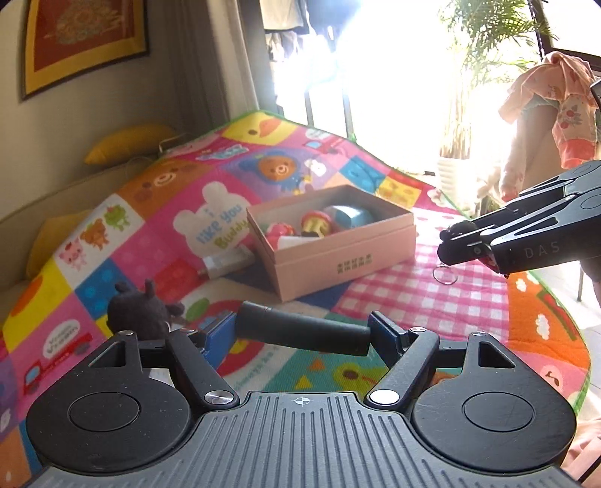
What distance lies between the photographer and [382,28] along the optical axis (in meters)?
1.551

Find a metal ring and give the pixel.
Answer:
(444, 276)

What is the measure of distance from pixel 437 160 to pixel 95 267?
70.14 inches

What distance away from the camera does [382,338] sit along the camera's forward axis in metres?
0.125

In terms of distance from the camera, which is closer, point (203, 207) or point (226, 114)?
point (203, 207)

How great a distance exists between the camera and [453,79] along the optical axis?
134.1cm

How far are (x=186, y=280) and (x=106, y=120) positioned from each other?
111.3 centimetres

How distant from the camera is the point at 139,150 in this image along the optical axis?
0.911 meters

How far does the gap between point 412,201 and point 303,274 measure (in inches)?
15.99

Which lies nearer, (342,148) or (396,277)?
(396,277)

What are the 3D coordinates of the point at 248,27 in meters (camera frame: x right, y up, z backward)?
(-0.231, 0.953, -0.923)

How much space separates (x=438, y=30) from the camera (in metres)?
1.241

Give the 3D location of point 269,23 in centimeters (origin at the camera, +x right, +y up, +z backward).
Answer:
(-21.2, 148.3, -140.7)

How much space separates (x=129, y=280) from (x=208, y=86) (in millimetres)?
717

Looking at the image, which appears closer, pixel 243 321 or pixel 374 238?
pixel 243 321

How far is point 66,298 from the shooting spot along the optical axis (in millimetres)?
353

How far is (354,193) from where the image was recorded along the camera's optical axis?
19.31 inches

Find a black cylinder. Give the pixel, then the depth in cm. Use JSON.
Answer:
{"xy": [304, 333], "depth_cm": 14.0}

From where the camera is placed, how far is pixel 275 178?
576mm
